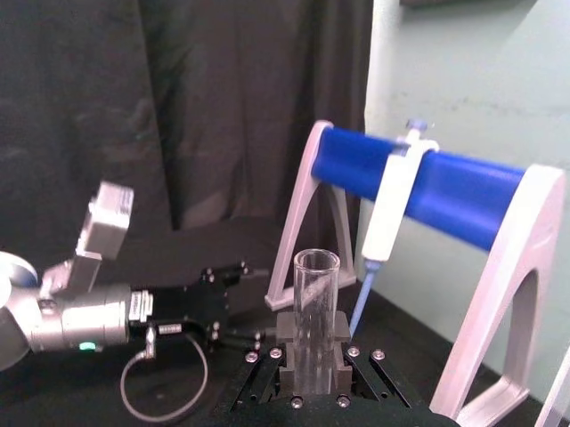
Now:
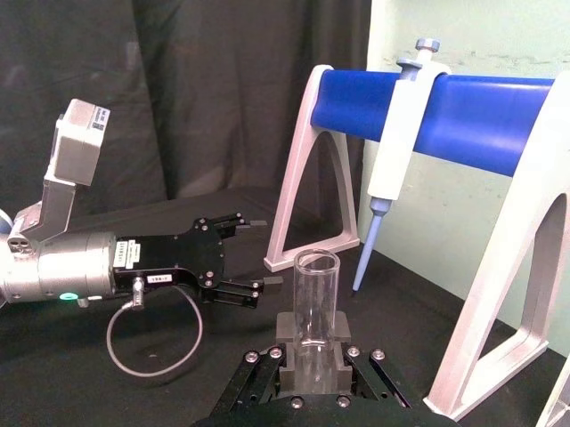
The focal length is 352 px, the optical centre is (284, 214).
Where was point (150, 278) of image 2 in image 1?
[161, 328]
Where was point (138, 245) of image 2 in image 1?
[151, 298]
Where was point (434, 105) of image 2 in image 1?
[423, 177]
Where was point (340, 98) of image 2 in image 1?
[339, 155]
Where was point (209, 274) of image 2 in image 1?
[216, 326]
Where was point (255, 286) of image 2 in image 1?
[257, 337]
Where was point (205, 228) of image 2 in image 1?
[211, 279]
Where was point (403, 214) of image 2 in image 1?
[399, 245]
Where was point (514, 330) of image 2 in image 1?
[497, 377]
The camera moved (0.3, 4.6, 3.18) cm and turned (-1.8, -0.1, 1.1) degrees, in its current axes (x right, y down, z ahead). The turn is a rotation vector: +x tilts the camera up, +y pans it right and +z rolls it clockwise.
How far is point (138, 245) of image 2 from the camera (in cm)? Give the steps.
Same point in image 1: (151, 298)
Lens distortion: small
Corrected for the turn = (151, 298) rotated by (1.8, 0.1, -1.1) degrees = (154, 289)
Parallax in y = 289 - 245 = 44 px
Pixels from centre = 289 - 214 = 75 px
Depth = (focal length · move down - pixels from centre · move ahead) / parallax = (352 · 4.6 - 75 · 3.18) / 44 = (1619.2 - 238.5) / 44 = 1380.7 / 44 = 31.4 cm
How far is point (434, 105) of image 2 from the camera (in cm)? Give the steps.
Same point in image 1: (423, 177)
Lens distortion: small
Corrected for the turn = (423, 177) rotated by (1.8, 0.1, -1.1) degrees = (423, 163)
Parallax in y = 163 - 105 = 58 px
Pixels from centre = 163 - 214 = -51 px
Depth = (focal length · move down - pixels from centre · move ahead) / parallax = (352 · 4.6 - (-51) · 3.18) / 58 = (1619.2 - (-162.18)) / 58 = 1781.38 / 58 = 30.7 cm
